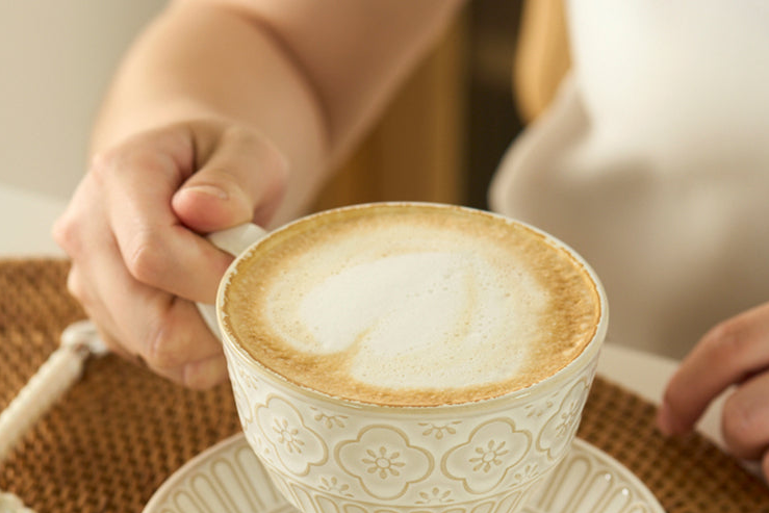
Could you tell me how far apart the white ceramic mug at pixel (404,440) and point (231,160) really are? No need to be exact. ~15 cm
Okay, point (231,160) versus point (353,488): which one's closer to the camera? Point (353,488)
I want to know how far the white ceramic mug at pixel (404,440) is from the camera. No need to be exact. ~39 cm
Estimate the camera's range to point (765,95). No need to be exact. ~59 cm
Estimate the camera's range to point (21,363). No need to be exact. ~56 cm
